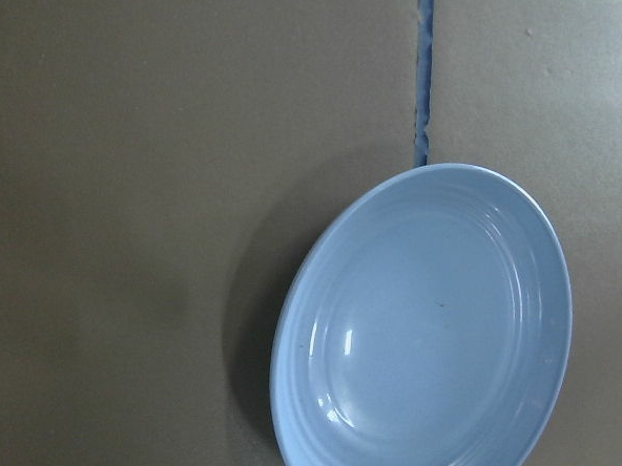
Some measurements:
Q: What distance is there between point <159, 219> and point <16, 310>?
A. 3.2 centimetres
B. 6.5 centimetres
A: B
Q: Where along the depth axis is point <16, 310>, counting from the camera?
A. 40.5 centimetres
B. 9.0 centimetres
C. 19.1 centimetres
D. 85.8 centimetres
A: C
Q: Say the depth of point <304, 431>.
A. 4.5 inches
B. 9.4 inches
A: B
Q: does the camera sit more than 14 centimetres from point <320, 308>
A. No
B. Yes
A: B
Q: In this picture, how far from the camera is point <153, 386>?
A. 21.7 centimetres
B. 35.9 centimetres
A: A
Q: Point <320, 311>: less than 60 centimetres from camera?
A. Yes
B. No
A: A
